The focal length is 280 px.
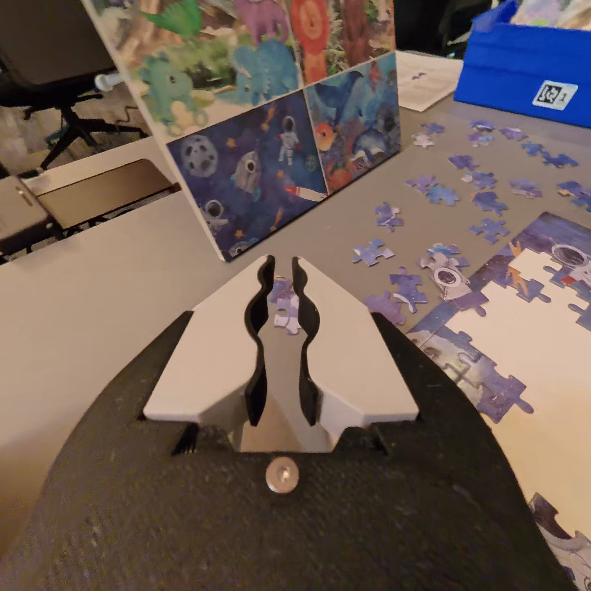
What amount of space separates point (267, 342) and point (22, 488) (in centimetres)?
17.3

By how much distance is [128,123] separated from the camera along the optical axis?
207.0 cm

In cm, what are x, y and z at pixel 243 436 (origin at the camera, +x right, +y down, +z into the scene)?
(-3.4, 9.2, 18.2)

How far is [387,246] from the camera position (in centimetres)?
28.1

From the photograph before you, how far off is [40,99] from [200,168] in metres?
1.985

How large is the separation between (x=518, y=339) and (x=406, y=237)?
129mm

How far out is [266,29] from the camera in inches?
8.78

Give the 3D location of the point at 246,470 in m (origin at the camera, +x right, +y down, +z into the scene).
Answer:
(-0.009, 0.032, 0.051)

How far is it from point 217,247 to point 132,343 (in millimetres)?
109

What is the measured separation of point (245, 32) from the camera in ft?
0.703

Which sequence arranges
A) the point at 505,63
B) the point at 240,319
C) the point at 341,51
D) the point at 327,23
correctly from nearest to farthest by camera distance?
the point at 240,319
the point at 327,23
the point at 341,51
the point at 505,63

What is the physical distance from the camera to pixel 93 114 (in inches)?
84.85

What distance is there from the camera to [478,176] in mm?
346

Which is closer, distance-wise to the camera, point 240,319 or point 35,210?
point 240,319

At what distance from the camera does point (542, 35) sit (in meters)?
0.368

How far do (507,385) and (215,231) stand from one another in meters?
0.257

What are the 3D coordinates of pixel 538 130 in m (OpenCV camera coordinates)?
(0.357, -0.244, 0.410)

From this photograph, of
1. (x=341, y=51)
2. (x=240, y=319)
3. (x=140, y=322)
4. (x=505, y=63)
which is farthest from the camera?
(x=505, y=63)

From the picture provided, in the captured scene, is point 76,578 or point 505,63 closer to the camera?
point 76,578

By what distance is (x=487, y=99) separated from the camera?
1.482ft

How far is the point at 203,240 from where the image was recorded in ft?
0.956

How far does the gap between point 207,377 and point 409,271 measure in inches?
9.17

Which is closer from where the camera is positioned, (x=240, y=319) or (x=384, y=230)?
(x=240, y=319)
